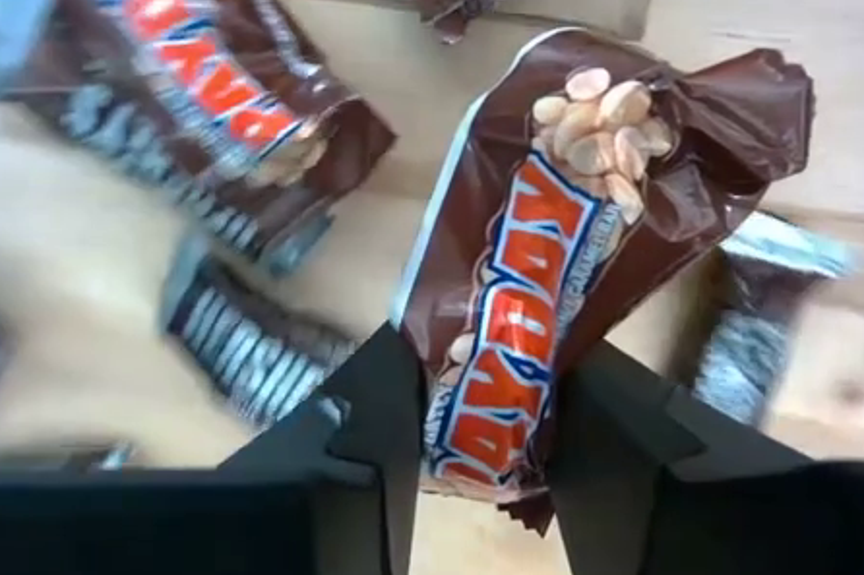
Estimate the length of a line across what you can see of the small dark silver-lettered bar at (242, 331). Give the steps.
Actual size ≈ 2.6 cm
Edges: (210, 381), (267, 295)
Size in pixels = √((267 − 210)² + (381 − 295)²) = 103 px
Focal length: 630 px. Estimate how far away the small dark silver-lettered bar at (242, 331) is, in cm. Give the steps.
Distance = focal length × actual size ÷ size in pixels = 630 × 2.6 ÷ 103 = 15.9 cm
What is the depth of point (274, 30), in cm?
12.8
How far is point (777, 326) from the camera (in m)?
0.143
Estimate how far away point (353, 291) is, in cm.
16.3
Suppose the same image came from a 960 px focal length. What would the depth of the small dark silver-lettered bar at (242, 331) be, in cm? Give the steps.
Distance = focal length × actual size ÷ size in pixels = 960 × 2.6 ÷ 103 = 24.2 cm
